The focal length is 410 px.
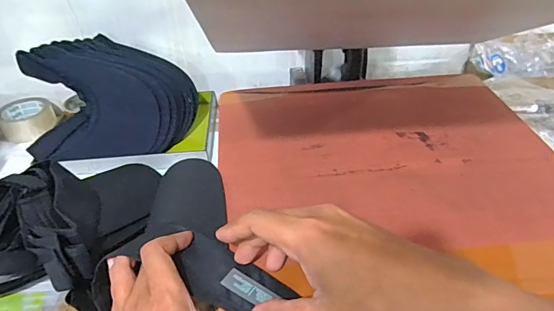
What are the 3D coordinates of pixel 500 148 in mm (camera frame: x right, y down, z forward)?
(256, -7, 467)

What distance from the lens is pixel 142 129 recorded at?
710 millimetres

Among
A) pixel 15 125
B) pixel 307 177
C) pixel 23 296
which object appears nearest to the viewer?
pixel 307 177

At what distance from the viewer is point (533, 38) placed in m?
0.78

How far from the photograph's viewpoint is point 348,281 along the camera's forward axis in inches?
9.78

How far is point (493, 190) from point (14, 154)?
0.79 meters

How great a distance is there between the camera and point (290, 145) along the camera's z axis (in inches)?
19.52

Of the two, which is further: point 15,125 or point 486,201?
point 15,125

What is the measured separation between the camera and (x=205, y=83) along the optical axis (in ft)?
2.81

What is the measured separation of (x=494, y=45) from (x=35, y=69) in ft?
2.66

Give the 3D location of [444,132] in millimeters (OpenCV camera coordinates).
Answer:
(205, -28, 501)

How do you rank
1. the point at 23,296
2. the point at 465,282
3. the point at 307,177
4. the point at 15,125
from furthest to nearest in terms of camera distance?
the point at 15,125 → the point at 23,296 → the point at 307,177 → the point at 465,282

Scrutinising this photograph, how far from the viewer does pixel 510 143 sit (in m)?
0.48

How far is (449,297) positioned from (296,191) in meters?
0.21

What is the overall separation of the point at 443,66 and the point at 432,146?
0.43 m

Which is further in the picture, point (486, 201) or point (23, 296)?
point (23, 296)

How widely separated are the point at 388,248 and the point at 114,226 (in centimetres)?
36.3

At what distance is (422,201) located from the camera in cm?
40.8

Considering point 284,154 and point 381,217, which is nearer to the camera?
point 381,217

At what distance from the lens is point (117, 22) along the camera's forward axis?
0.78m

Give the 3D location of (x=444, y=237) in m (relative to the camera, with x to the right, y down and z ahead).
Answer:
(0.152, 0.075, 0.367)

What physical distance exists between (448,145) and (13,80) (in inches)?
32.65

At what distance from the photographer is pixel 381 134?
0.50 meters
